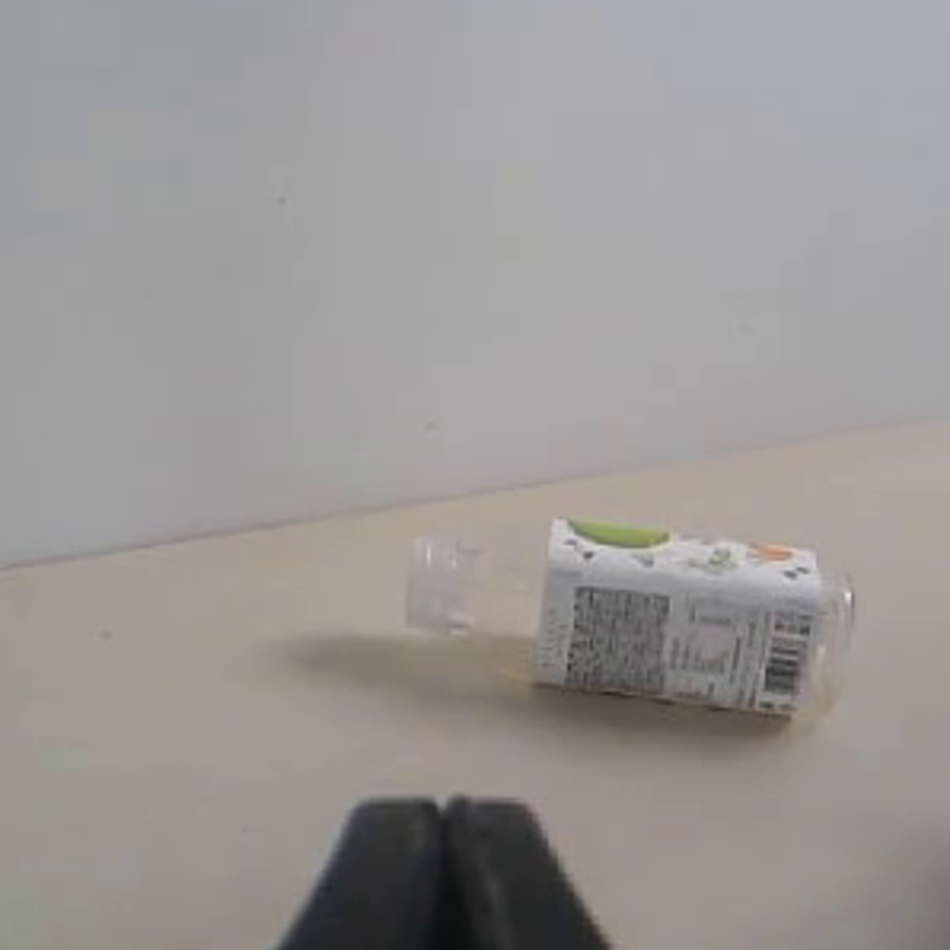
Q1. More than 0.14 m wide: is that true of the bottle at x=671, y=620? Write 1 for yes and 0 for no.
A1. 0

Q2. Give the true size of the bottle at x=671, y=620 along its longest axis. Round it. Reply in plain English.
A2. About 0.18 m, I think.

